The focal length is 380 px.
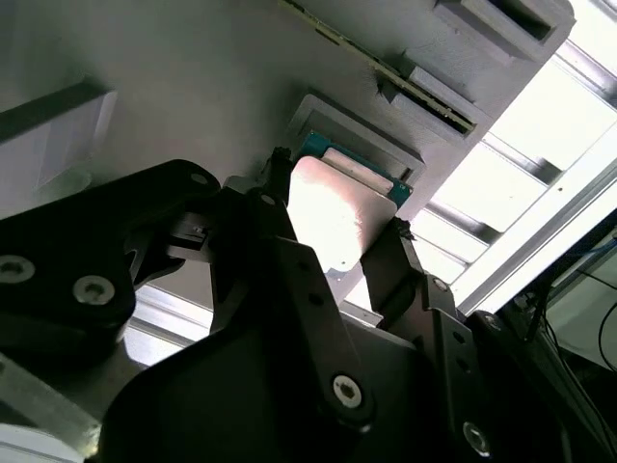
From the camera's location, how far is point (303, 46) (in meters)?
0.146

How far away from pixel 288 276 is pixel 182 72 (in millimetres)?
112

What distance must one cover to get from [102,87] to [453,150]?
15.0 centimetres

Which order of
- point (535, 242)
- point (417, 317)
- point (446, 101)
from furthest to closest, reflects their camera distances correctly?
point (535, 242) > point (446, 101) > point (417, 317)

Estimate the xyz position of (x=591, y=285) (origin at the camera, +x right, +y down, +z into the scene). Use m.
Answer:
(0.813, 0.161, 1.081)

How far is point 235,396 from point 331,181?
0.292 feet

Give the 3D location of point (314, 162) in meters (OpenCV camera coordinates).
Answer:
(0.003, -0.023, 0.133)

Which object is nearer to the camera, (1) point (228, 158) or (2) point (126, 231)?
(2) point (126, 231)

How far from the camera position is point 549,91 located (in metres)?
0.158

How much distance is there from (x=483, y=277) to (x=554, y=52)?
0.379 feet

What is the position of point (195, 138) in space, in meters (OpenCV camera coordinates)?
(-0.049, -0.040, 0.167)

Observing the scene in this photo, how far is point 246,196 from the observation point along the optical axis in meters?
0.113

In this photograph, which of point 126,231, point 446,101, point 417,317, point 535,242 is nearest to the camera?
point 126,231

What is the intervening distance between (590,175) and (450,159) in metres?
0.070

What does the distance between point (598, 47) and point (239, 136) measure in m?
0.148

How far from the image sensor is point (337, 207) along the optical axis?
142mm

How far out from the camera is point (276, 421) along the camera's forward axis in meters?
0.061

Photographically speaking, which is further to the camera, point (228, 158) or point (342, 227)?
point (228, 158)

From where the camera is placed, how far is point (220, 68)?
0.495 feet

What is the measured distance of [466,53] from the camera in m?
0.145

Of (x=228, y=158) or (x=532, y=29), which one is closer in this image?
(x=532, y=29)

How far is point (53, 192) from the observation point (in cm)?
18.3

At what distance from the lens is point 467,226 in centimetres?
19.5
